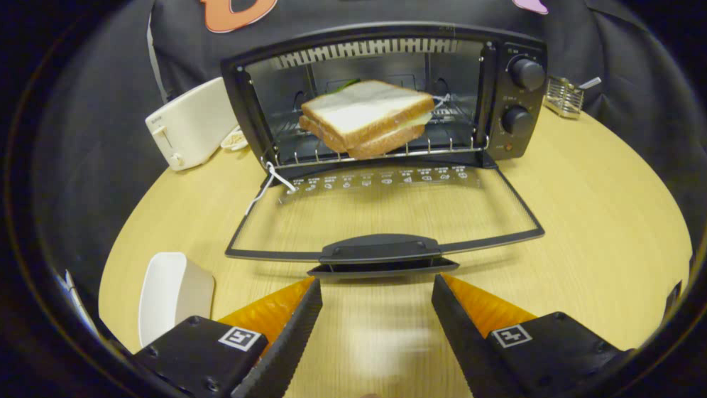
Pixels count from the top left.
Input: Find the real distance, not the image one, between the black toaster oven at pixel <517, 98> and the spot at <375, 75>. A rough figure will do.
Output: I get 0.25 metres.
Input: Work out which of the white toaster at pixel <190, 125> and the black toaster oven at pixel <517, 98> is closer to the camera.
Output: I'd say the black toaster oven.
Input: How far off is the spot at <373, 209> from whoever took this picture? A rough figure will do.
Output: About 0.23 metres.
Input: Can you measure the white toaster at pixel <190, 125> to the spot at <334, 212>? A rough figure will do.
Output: Just about 0.34 metres.
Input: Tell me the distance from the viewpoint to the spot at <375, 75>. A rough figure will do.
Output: Roughly 0.34 metres.
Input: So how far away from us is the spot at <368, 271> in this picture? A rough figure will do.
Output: About 0.15 metres from the camera.
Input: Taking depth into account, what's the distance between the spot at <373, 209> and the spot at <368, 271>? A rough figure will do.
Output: ~0.10 metres
